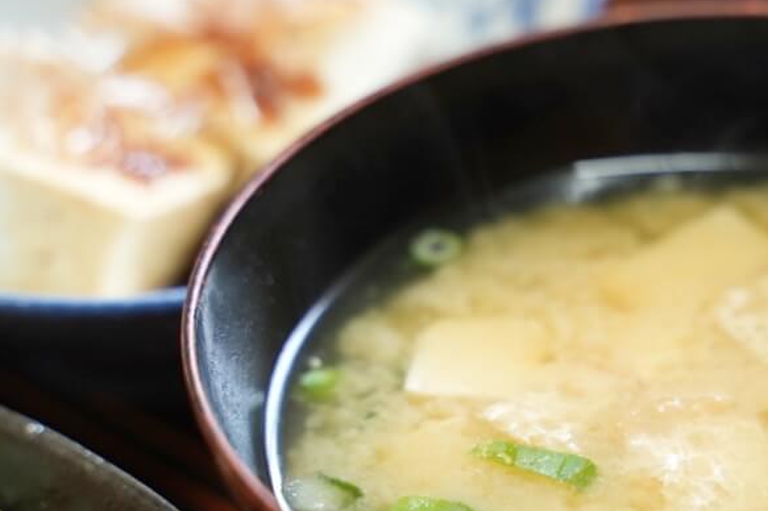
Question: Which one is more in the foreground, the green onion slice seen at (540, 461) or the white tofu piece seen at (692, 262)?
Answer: The green onion slice.

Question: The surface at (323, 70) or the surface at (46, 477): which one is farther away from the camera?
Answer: The surface at (323, 70).

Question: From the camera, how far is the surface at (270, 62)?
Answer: About 278 millimetres.

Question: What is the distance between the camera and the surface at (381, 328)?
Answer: About 221 millimetres.

